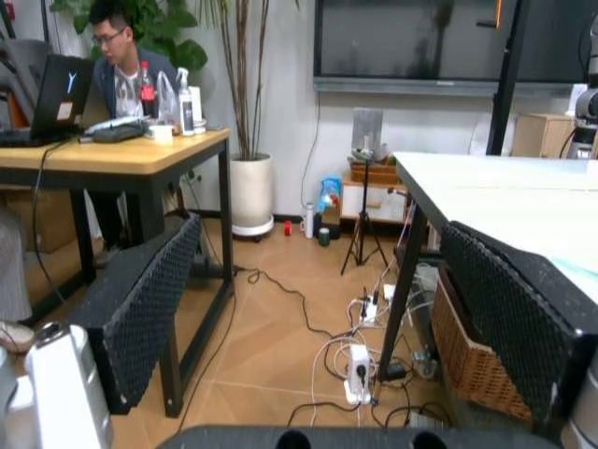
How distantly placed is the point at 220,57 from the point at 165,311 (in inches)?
106.95

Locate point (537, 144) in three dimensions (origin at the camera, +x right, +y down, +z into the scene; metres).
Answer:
(1.706, -0.433, 2.129)

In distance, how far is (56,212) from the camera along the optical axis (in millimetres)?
2192

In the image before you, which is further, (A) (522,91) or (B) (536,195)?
(A) (522,91)

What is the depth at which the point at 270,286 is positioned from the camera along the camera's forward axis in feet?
6.213

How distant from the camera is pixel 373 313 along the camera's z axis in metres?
1.634

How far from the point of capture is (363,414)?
1.165m

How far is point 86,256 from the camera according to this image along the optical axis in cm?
182.4

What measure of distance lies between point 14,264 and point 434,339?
1.839 metres

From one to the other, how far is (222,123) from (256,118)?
1.109 feet

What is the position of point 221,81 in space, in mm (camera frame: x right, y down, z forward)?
(-649, -920, 2561)

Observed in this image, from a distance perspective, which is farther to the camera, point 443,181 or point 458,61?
point 458,61

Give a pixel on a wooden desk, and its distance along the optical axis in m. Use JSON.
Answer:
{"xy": [112, 154], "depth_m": 0.974}

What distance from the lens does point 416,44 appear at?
2.230 m

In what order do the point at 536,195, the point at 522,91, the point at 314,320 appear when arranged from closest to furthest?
the point at 536,195, the point at 314,320, the point at 522,91

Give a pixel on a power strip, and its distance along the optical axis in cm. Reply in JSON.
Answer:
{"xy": [359, 370], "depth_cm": 117.8}

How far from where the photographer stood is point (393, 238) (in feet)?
8.251

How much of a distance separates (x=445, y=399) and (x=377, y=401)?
278mm

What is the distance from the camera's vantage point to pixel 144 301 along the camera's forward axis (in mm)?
86
